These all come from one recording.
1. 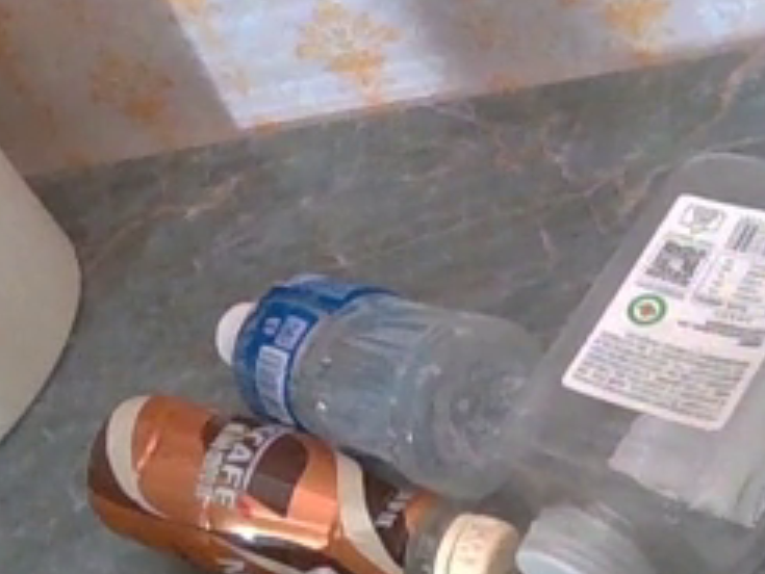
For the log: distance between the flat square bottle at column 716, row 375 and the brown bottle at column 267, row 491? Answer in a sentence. I get 0.156 m.
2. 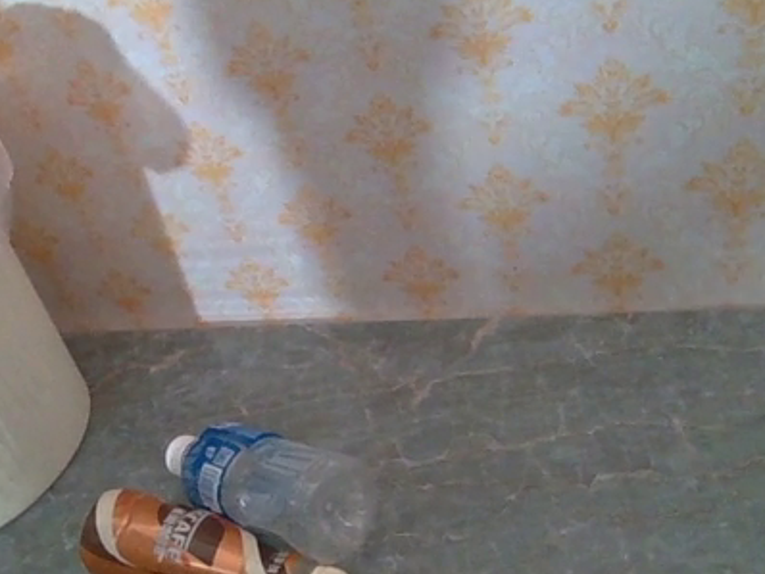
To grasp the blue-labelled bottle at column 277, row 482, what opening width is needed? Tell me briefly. 0.061 m or so.
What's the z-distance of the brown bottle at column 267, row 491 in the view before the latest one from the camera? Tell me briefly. Around 0.424 m.
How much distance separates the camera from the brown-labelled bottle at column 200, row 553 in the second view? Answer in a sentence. The camera is 0.430 m from the brown-labelled bottle at column 200, row 553 in the second view.
